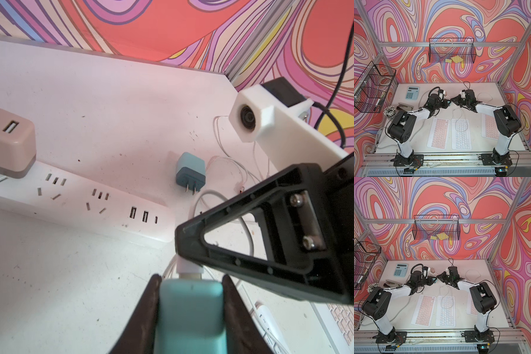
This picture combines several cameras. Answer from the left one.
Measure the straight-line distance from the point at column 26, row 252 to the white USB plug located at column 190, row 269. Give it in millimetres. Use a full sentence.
Taking depth into account, the point at column 26, row 252 and the white USB plug located at column 190, row 269 are 155 mm apart.
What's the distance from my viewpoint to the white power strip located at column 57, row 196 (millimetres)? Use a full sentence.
Measured from the camera, the white power strip located at column 57, row 196 is 184 mm away.
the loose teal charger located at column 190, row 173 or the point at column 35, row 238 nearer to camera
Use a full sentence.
Measured from the camera, the closer of the loose teal charger located at column 190, row 173 and the point at column 35, row 238 is the point at column 35, row 238.
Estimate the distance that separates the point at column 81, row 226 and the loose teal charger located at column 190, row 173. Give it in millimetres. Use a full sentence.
A straight line from the point at column 81, row 226 to the loose teal charger located at column 190, row 173 would be 151 mm long.
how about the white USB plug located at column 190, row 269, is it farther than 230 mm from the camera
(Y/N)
N
